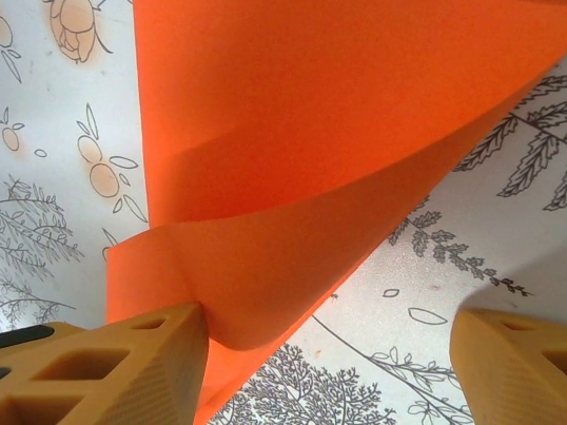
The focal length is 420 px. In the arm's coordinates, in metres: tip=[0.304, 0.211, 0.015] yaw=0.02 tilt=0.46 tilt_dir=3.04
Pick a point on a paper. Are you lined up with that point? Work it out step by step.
Paper: pixel (288, 84)
Going straight down, the gripper lands at: (350, 299)
Offset right in the picture ≈ -0.013 m
Offset up in the picture ≈ 0.051 m
Picture right, in the arm's axes = (cos(yaw), sin(yaw)) = (cos(0.02), sin(0.02)) = (1.000, 0.020)
Picture up, in the arm's axes = (-sin(yaw), cos(yaw)) = (-0.020, 1.000)
Move = offset right * picture right + offset up * picture up = -0.013 * (1.000, 0.020) + 0.051 * (-0.020, 1.000) = (-0.014, 0.051) m
Goal = tip + move = (0.304, 0.211) + (-0.014, 0.051) = (0.290, 0.262) m
Distance to move = sqrt((-0.014)^2 + 0.051^2) = 0.053 m
Lined up (within 0.02 m)? 0.053 >= 0.02, so no
